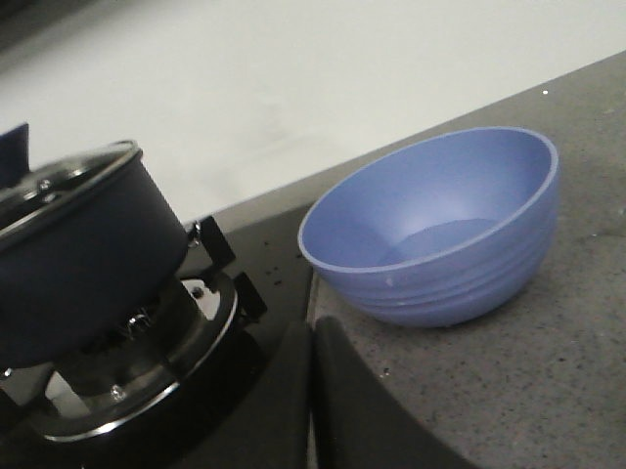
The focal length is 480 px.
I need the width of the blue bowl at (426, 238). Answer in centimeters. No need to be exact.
12 centimeters
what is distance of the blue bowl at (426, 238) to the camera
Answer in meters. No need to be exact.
0.34 meters
